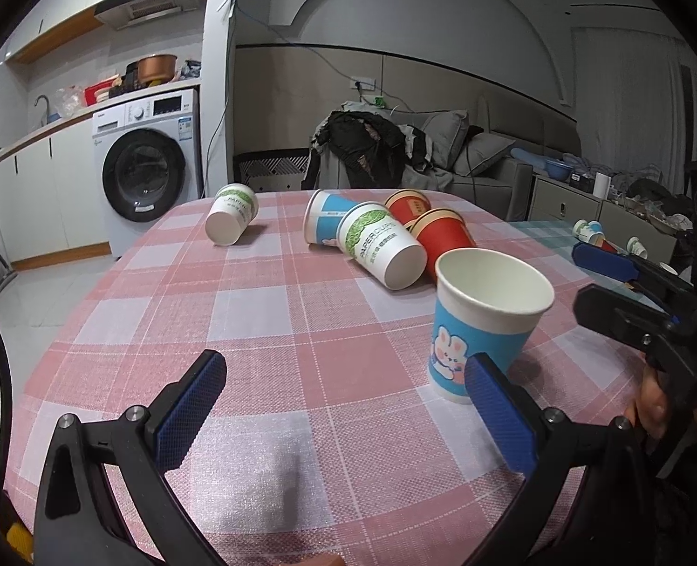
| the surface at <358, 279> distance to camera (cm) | 31.0 |
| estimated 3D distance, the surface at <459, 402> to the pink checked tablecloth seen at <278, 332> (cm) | 15.0 |
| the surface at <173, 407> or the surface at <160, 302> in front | surface at <173, 407> |
